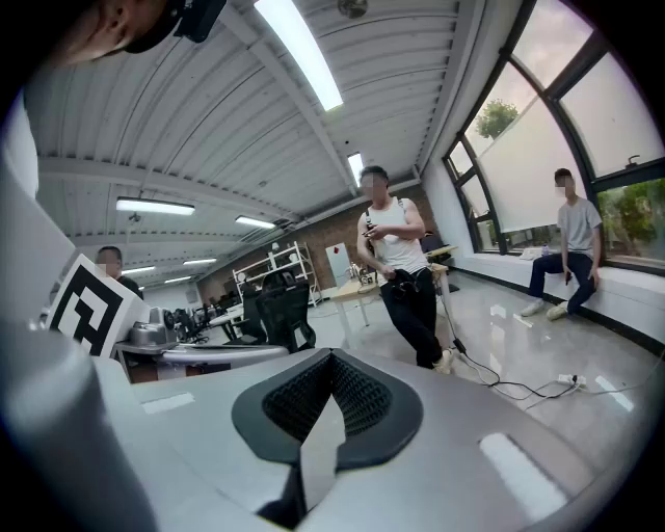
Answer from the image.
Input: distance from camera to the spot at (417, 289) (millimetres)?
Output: 925 millimetres
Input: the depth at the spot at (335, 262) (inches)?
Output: 147 inches
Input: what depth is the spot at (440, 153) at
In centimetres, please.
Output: 224 centimetres
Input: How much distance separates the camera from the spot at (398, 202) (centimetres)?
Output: 107 centimetres
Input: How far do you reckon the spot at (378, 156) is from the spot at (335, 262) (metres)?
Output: 2.43 metres
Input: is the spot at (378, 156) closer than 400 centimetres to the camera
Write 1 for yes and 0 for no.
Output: 1
